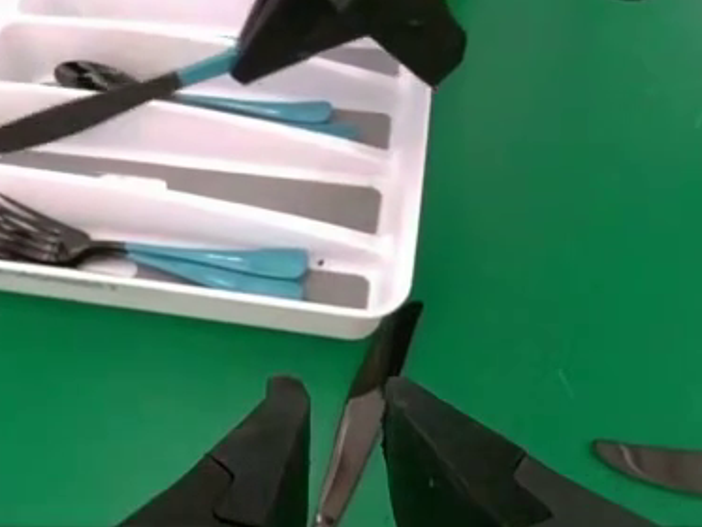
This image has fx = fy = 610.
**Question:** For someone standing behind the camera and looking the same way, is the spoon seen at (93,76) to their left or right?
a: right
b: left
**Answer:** b

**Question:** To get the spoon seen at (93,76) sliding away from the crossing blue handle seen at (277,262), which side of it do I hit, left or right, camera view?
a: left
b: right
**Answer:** b

